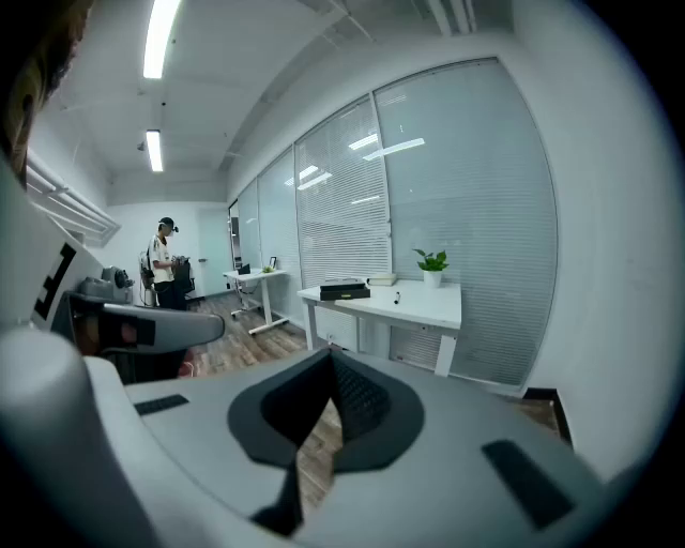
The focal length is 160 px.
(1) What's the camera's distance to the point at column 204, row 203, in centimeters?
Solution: It's 332.0 cm away.
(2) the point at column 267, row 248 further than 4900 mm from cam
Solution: No.
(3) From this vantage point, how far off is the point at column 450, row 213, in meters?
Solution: Approximately 0.843 m.
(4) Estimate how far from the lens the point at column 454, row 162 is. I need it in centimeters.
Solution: I'd estimate 75.2 cm.
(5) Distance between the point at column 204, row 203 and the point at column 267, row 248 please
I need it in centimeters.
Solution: Estimated: 280.1 cm.
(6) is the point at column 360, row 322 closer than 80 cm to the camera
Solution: No.
